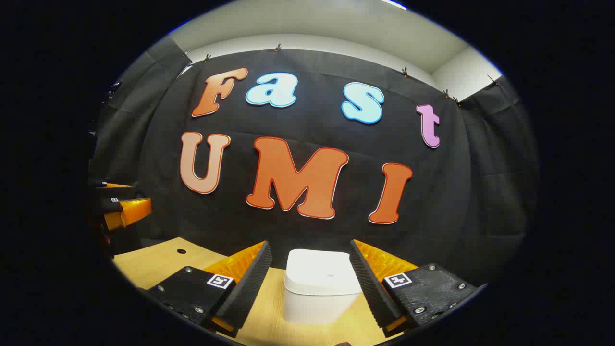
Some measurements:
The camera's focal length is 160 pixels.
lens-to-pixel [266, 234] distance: 587 mm.
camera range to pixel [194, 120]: 553 mm.
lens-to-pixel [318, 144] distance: 569 mm.
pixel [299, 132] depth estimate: 568 mm.
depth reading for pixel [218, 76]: 550 mm.
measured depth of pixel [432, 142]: 576 mm.
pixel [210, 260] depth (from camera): 529 mm.
